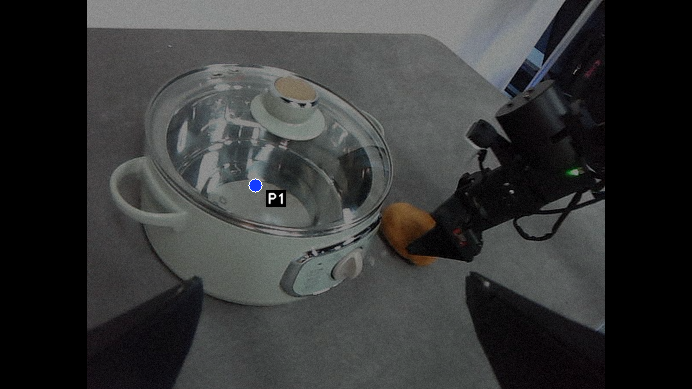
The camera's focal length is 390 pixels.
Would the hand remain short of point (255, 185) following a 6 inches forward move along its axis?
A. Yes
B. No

A

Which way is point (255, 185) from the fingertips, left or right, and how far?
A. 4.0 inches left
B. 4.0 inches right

A

